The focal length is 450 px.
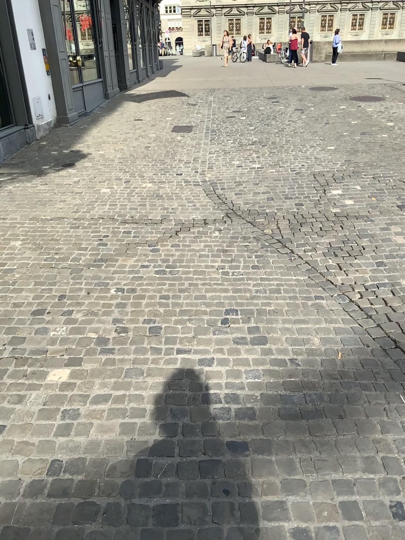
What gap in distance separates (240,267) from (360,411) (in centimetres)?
156

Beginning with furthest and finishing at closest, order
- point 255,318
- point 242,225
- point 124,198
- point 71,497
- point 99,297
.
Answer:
point 124,198 > point 242,225 > point 99,297 > point 255,318 > point 71,497

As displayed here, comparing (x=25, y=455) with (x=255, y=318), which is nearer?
(x=25, y=455)

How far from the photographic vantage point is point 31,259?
11.6 ft

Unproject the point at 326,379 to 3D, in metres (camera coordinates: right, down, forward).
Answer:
(0.64, 0.59, 2.29)

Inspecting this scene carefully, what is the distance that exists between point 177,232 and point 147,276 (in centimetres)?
86

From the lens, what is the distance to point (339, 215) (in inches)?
168

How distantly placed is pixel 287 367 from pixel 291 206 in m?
2.46

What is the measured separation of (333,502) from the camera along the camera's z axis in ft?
5.50

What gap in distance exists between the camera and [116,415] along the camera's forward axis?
206 cm

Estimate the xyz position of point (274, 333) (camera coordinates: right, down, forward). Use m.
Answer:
(0.43, 0.41, 2.67)

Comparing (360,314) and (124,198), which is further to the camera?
(124,198)

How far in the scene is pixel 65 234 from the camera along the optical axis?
399cm

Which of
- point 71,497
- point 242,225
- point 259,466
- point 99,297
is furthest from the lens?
point 242,225

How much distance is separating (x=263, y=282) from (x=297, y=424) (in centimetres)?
134

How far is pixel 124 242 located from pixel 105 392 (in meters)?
1.85

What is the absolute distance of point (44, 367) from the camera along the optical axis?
236 cm

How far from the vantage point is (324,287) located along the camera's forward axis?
3.15 m

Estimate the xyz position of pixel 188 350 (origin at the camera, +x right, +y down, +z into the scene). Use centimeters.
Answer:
(-8, 48, 252)

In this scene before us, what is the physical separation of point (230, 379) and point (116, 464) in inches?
28.4

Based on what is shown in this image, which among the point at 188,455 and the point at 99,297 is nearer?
the point at 188,455

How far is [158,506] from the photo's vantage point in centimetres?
165

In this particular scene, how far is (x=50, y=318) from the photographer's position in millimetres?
2785
